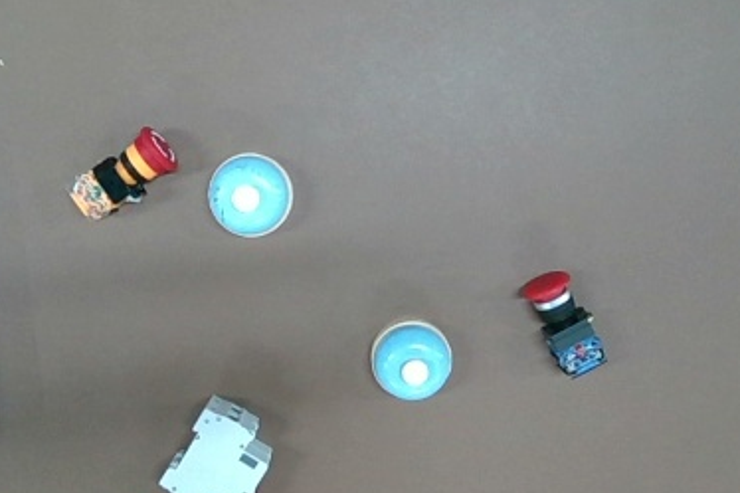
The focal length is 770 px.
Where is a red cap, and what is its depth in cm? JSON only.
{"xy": [153, 149], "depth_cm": 55.8}
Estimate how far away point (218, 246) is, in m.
0.603
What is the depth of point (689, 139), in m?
0.597
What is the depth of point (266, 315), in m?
0.612
